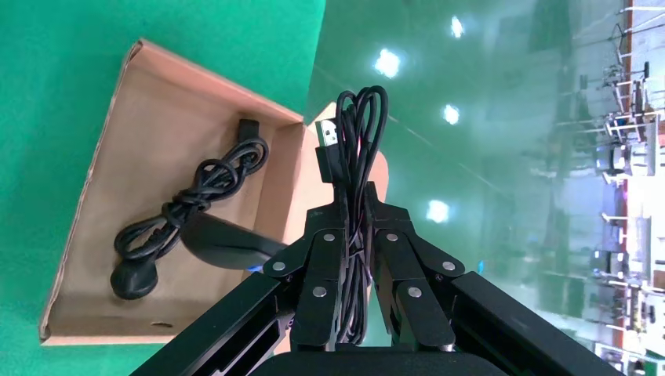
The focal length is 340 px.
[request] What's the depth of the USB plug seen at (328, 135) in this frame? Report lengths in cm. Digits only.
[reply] 14.9
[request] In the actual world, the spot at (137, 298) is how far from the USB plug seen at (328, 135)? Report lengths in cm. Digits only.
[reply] 26.9
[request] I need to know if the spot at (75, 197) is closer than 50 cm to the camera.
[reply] yes
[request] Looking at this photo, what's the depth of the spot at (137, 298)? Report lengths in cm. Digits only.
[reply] 31.0
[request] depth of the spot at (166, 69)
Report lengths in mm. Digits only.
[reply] 309
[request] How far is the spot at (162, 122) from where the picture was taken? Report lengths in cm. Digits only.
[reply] 32.7
